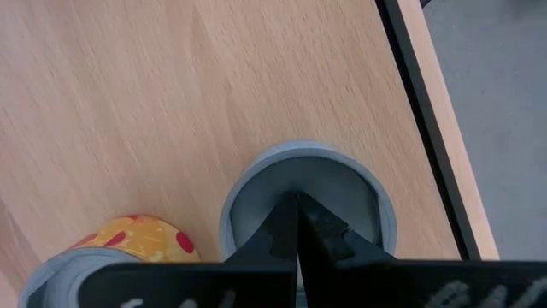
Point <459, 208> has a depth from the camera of 5.7 in.
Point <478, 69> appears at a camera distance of 29.7 in.
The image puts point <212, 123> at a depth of 4.9 in.
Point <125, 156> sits 5.0 in from the camera.
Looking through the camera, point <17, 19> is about 4.5 in away.
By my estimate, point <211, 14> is 4.5 in from the camera.
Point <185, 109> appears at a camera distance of 4.8 in.
